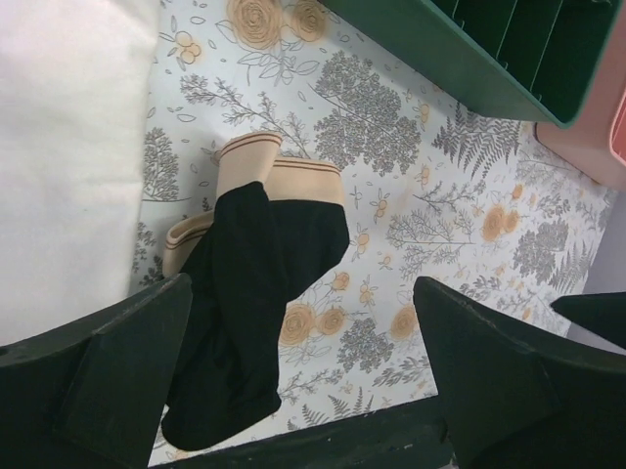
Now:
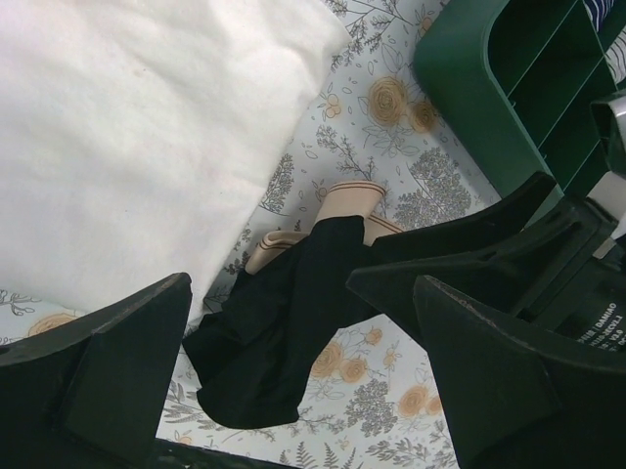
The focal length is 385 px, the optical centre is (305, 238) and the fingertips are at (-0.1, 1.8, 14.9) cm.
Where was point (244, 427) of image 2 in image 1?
[223, 438]
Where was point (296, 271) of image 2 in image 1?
[212, 267]
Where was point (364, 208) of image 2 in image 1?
[261, 168]
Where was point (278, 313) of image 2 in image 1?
[212, 316]
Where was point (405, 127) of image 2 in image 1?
[291, 41]
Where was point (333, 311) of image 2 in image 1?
[270, 293]
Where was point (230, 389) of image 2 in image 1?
[190, 412]
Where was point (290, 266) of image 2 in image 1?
[206, 262]
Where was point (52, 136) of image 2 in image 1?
out of view
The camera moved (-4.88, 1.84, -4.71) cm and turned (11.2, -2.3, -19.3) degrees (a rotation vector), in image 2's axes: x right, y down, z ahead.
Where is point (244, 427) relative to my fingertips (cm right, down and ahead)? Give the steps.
Match in image 1: (223, 438)
Lens distortion: small
Without the rotation = (223, 438) rotated by (-11.2, 2.3, 19.3) degrees = (148, 498)
Parallax in x = 148 - 244 = -96 px
Pixels from centre = 148 - 305 = -157 px
Depth = (focal length * move right - pixels from centre * move ahead) / parallax = (385 * (-4.88) - (-157) * (-4.71)) / (-96) = (-1878.8 - 739.47) / (-96) = -2618.27 / (-96) = 27.3 cm
Right of the camera: about -4.4 cm
Down from the camera: about 13.6 cm
From the fingertips = (right, down, depth) - fingertips = (-4.4, 13.6, 27.3) - (-0.1, 1.8, 14.9) = (-4.3, 11.8, 12.4) cm
Between the fingers? no
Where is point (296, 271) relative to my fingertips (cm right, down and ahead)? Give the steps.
Match in image 1: (212, 267)
Lens distortion: small
Without the rotation = (212, 267) rotated by (-11.2, 2.3, 19.3) degrees = (209, 312)
Parallax in x = 209 - 296 = -87 px
Pixels from centre = 209 - 305 = -96 px
Depth = (focal length * move right - pixels from centre * move ahead) / parallax = (385 * (-4.88) - (-96) * (-4.71)) / (-87) = (-1878.8 - 452.16) / (-87) = -2330.96 / (-87) = 26.8 cm
Right of the camera = (x - centre x) * depth / focal length = (296 - 305) * 26.8 / 385 = -0.6 cm
Down from the camera = (y - centre y) * depth / focal length = (271 - 238) * 26.8 / 385 = 2.3 cm
From the fingertips = (right, down, depth) - fingertips = (-0.6, 2.3, 26.8) - (-0.1, 1.8, 14.9) = (-0.5, 0.5, 11.9) cm
Between the fingers? no
